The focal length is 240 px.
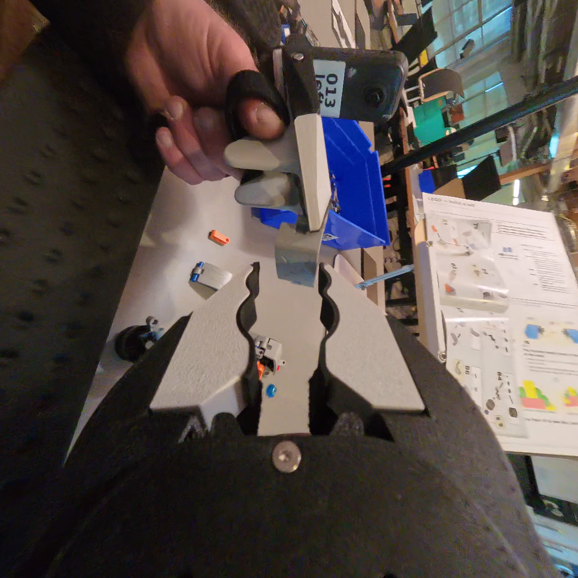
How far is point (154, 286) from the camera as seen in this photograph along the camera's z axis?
8.89 inches

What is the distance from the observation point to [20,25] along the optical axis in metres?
0.199

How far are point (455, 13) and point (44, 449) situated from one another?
775.3 cm

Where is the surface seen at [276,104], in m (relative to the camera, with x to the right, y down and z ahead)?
(-0.007, -0.105, 0.138)

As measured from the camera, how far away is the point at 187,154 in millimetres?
172

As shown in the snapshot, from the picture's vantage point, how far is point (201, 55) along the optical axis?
0.154 metres

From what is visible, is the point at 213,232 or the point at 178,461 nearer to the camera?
the point at 178,461

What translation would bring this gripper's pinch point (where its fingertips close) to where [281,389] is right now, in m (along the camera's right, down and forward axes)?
(-0.010, 0.155, 0.187)

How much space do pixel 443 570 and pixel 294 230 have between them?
0.124 meters

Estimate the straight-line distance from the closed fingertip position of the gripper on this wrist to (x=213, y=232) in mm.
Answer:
161

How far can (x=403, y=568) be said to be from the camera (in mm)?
37

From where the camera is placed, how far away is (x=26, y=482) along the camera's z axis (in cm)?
13.7

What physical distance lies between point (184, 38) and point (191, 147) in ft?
0.199

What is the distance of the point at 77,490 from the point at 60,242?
176 millimetres

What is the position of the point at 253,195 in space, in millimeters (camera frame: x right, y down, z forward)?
(-24, -65, 168)

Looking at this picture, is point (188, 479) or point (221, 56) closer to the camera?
point (188, 479)

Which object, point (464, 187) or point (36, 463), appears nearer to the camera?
point (36, 463)

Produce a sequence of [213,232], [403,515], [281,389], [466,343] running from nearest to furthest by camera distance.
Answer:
1. [403,515]
2. [213,232]
3. [281,389]
4. [466,343]

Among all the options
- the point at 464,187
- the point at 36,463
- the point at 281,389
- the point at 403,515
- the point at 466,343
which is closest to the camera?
the point at 403,515

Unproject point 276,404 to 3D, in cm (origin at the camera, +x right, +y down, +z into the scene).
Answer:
(-1.6, 15.6, 32.7)

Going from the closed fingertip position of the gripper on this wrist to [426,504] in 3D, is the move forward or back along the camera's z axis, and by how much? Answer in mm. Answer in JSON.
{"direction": "back", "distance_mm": 109}

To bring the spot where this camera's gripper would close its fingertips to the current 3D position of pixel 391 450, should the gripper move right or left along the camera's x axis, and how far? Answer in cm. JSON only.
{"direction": "right", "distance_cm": 2.1}

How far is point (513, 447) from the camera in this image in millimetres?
340

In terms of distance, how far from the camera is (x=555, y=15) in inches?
158.07

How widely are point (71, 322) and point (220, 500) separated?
179 millimetres

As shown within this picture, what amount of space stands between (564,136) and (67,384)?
7.627m

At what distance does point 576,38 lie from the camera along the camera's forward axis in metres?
3.497
